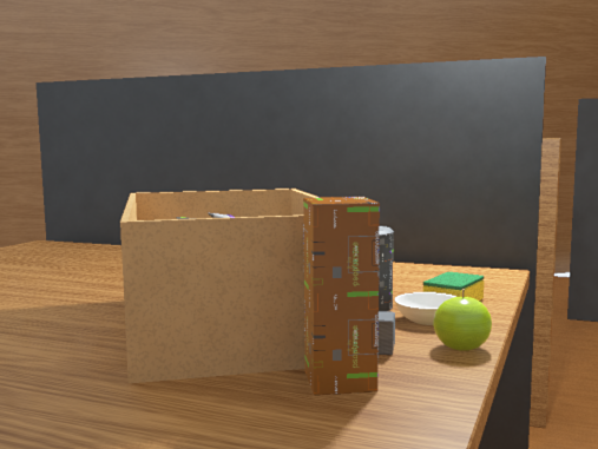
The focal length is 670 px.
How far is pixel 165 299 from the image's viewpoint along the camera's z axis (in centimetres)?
69.2

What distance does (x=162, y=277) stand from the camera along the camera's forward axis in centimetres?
68.8

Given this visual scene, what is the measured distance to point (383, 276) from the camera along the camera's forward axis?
0.945 meters

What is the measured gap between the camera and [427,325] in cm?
89.8

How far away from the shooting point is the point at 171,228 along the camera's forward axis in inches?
26.95

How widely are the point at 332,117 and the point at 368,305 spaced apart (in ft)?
2.698

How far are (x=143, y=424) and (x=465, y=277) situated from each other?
0.593 meters

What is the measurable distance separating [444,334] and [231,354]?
0.250 m

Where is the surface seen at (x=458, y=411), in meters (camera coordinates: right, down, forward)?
(0.147, 0.174, 0.614)

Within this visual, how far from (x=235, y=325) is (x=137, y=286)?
111 mm

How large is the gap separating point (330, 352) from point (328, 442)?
0.114 metres

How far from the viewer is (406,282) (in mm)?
1172

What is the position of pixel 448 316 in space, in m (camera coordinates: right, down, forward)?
(0.174, 0.107, 0.772)

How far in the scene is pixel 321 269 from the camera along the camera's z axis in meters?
0.641

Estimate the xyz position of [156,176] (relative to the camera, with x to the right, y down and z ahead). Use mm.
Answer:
(-341, -115, 1599)

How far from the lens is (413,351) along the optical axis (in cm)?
78.9

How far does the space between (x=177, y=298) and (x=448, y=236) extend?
787mm

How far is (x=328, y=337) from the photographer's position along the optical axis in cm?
65.0
